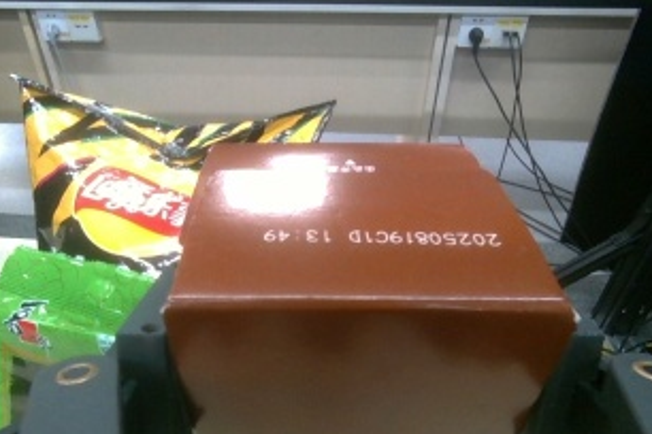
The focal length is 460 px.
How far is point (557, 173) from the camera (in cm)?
183.8
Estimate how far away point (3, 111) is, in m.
1.498
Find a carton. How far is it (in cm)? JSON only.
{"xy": [356, 307], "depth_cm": 6.4}
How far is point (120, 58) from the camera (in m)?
1.371
